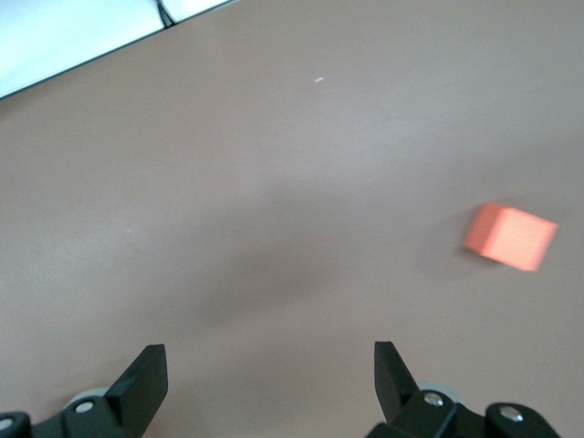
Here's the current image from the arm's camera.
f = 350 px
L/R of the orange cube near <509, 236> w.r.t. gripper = right
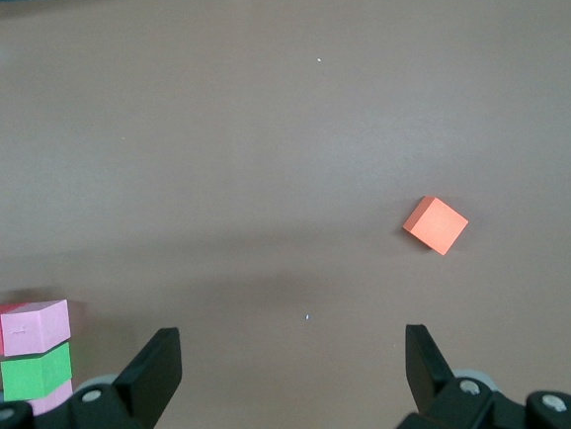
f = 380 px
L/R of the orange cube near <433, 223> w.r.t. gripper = right
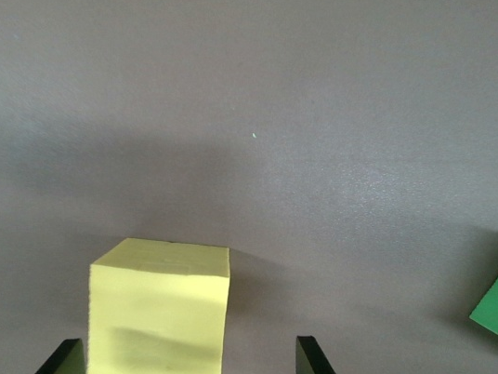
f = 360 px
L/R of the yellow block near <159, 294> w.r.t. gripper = left
